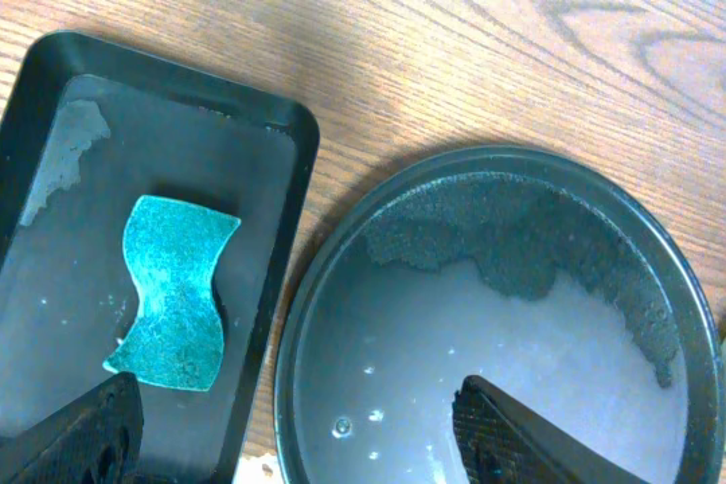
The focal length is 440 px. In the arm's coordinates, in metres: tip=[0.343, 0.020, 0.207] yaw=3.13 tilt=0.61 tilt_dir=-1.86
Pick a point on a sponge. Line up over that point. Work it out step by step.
Sponge: at (178, 233)
Spot straight below the gripper: (237, 330)
Error right in the picture ~ -0.041 m
Error up in the picture ~ 0.063 m
Picture right, in the arm's axes = (cos(yaw), sin(yaw)) = (cos(3.13), sin(3.13)) = (-1.000, 0.012)
Picture up, in the arm's axes = (-sin(yaw), cos(yaw)) = (-0.012, -1.000)
Move = error right * picture right + error up * picture up = -0.041 * (-1.000, 0.012) + 0.063 * (-0.012, -1.000) = (0.040, -0.063) m
New position = tip + move = (0.343, 0.020) + (0.040, -0.063) = (0.383, -0.043) m
Length of the move = sqrt(0.040**2 + (-0.063)**2) = 0.075 m
Lined up to begin with (within 0.02 m)? 0.075 >= 0.02, so no
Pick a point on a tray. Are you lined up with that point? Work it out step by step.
Tray: at (127, 127)
Spot straight below the gripper: (237, 330)
Error right in the picture ~ -0.083 m
Error up in the picture ~ 0.141 m
Picture right, in the arm's axes = (cos(yaw), sin(yaw)) = (cos(3.13), sin(3.13)) = (-1.000, 0.012)
Picture up, in the arm's axes = (-sin(yaw), cos(yaw)) = (-0.012, -1.000)
Move = error right * picture right + error up * picture up = -0.083 * (-1.000, 0.012) + 0.141 * (-0.012, -1.000) = (0.081, -0.142) m
New position = tip + move = (0.343, 0.020) + (0.081, -0.142) = (0.424, -0.122) m
Length of the move = sqrt(0.081**2 + (-0.142)**2) = 0.163 m
Lined up (within 0.02 m)? 0.163 >= 0.02, so no
